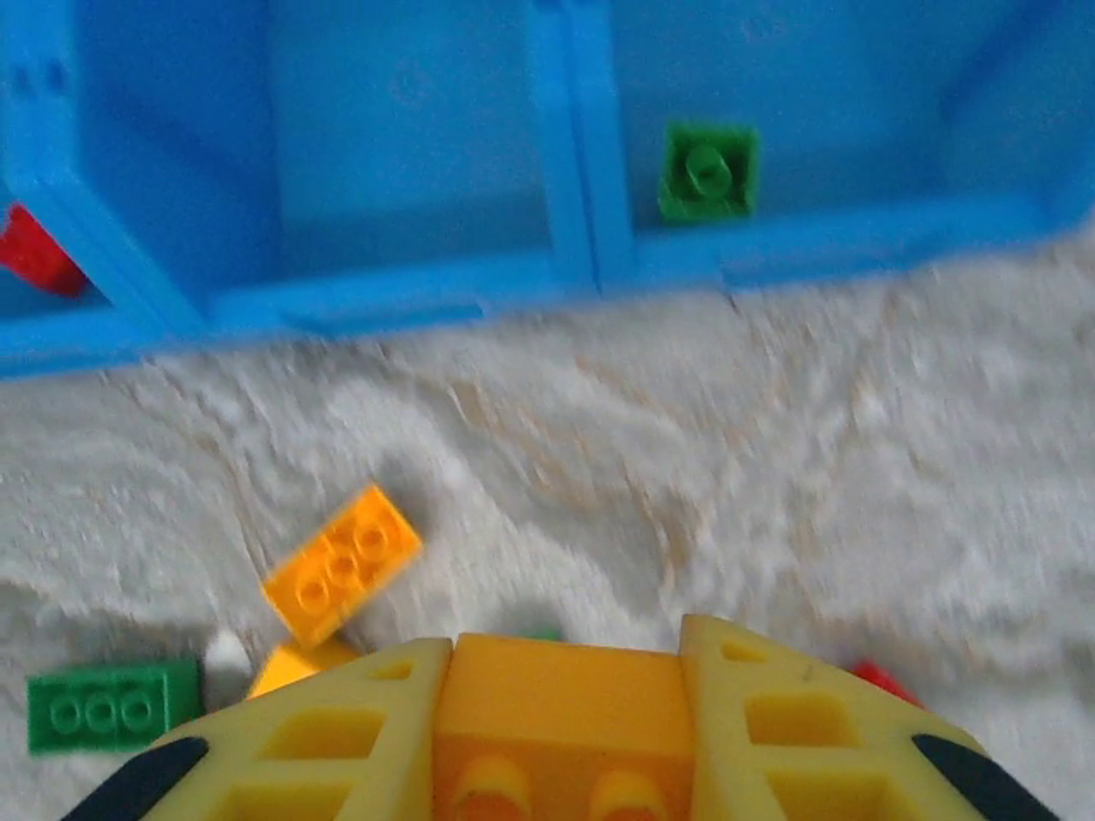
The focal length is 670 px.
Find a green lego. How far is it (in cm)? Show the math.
Pixel: (86, 708)
Edge pixels: (110, 665), (117, 749)
Apparent span = sqrt((117 - 110)^2 + (749 - 665)^2) = 84 px
Real span ≈ 3.4 cm
Distance from the camera = focal length * real span / apparent span = 670 * 3.4 / 84 = 27.1 cm
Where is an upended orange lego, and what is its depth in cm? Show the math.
Pixel: (366, 543)
Edge pixels: (283, 620), (400, 515)
Apparent span = sqrt((400 - 283)^2 + (620 - 515)^2) = 157 px
Real span ≈ 6.3 cm
Distance from the camera = focal length * real span / apparent span = 670 * 6.3 / 157 = 26.9 cm
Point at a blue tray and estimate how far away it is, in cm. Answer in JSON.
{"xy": [257, 170], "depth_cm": 28.2}
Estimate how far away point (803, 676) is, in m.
0.074
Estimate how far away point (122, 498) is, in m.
0.301
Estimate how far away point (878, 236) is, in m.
0.211
